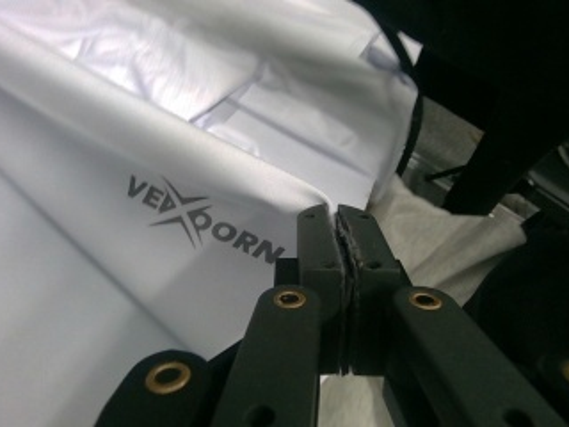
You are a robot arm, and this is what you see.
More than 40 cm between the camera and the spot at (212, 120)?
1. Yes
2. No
2

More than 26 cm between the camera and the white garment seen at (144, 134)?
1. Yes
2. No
2

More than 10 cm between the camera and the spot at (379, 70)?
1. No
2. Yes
2

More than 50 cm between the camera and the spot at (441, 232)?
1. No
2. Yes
1

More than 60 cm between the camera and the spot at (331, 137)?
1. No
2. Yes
1

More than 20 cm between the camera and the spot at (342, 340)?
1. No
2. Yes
1

